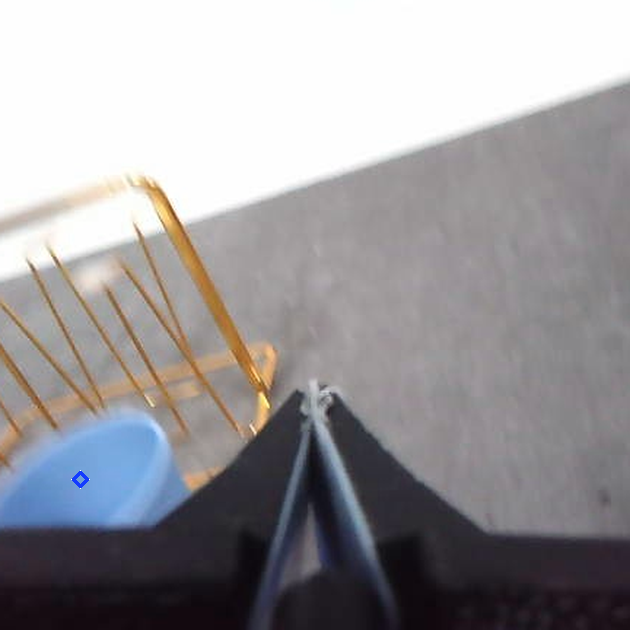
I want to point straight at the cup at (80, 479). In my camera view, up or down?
down

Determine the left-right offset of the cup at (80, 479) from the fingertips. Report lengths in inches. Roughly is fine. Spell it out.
left by four inches

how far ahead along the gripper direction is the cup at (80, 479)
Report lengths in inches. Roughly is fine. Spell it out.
six inches

